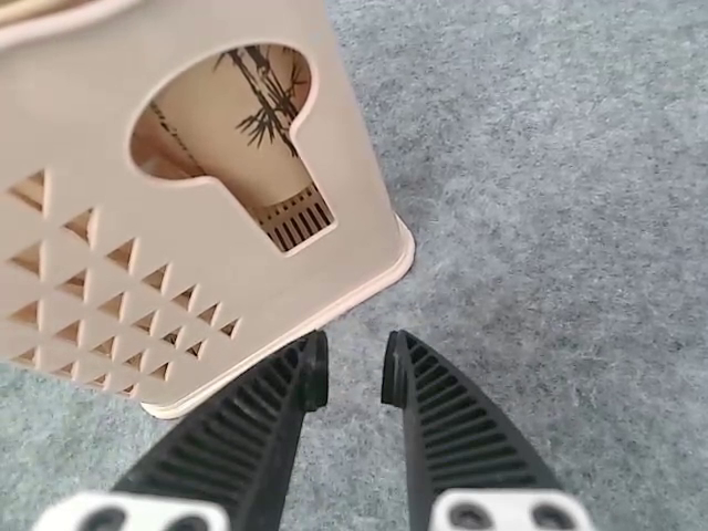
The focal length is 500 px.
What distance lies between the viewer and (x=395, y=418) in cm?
19.4

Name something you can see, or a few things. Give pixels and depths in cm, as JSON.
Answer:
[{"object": "basket", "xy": [167, 221], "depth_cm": 13.8}]

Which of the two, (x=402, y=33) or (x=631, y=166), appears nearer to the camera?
(x=631, y=166)

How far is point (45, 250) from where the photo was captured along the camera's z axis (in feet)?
0.410

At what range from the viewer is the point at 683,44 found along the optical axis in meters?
0.240

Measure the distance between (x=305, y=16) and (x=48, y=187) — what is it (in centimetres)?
7.0

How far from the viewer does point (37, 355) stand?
0.492ft

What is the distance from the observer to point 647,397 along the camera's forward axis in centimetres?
17.5

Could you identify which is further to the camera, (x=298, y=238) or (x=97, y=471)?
(x=97, y=471)

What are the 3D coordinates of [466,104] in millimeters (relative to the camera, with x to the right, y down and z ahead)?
(53, -84, 259)

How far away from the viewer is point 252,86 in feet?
0.415

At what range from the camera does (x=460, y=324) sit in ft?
0.672

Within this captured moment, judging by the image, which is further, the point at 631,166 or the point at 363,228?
the point at 631,166

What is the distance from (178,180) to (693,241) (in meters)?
0.189

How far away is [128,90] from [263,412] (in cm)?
7.3

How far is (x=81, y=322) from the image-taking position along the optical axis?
0.493 feet

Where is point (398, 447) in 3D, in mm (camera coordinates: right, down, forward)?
(13, 69, 189)

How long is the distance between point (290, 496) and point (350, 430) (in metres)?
0.033
